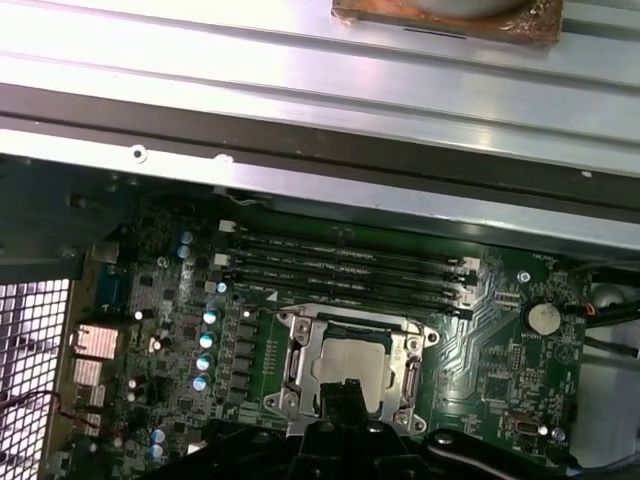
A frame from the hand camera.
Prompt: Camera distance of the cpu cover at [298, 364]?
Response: It's 24.2 cm away.

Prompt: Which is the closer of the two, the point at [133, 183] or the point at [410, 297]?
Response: Pretty sure it's the point at [133, 183].

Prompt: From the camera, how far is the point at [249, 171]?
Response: About 10.3 cm from the camera.

